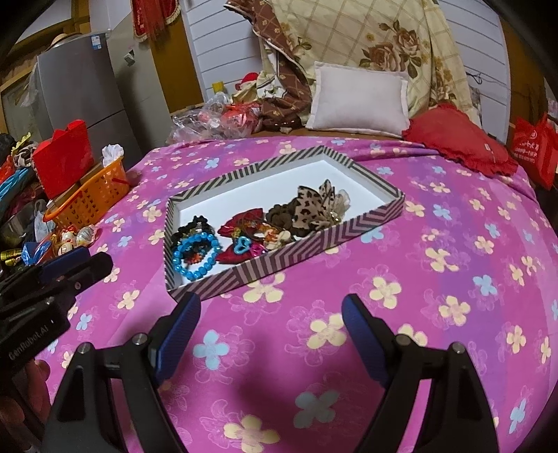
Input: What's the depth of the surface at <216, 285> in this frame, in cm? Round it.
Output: 22 cm.
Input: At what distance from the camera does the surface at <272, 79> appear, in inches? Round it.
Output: 30 in.
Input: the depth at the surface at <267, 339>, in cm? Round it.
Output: 19 cm.
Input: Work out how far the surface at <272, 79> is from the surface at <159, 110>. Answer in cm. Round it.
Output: 98 cm.
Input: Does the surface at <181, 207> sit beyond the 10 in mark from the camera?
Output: Yes.
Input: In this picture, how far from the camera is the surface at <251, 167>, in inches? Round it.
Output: 15 in.
